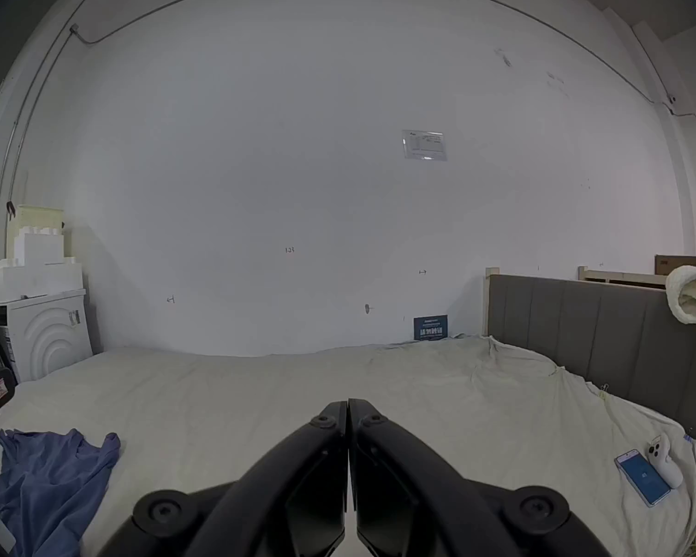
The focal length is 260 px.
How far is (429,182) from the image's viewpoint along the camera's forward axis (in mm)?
1193

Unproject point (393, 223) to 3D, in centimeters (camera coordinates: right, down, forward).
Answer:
(21.2, -25.6, 119.2)

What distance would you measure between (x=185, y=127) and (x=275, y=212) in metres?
0.751

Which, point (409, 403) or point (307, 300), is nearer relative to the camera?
point (409, 403)

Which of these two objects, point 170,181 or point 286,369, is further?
point 170,181

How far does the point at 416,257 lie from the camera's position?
1207mm

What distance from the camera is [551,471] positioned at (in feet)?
0.943

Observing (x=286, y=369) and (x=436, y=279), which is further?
(x=436, y=279)

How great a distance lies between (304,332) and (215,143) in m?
1.050

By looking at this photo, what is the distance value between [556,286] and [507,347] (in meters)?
0.290

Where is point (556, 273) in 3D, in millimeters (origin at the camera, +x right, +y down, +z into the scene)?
(1275, -41, 1271)

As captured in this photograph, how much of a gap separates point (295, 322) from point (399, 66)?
148.8 centimetres

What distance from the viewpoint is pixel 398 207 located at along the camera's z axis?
1.189 meters

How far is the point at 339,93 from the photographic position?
1.136m

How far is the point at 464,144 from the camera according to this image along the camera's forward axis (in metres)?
1.194

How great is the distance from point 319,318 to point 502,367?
79.2cm

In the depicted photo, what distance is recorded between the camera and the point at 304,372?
0.897 metres

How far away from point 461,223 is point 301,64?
3.978 feet

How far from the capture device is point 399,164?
117.8 centimetres

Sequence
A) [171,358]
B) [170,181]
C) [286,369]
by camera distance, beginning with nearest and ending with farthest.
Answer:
1. [286,369]
2. [171,358]
3. [170,181]

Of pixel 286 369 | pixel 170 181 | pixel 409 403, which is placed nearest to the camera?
pixel 409 403

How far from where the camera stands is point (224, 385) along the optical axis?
0.776 m

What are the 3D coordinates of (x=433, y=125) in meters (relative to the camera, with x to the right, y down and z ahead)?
(0.442, -0.804, 1.178)
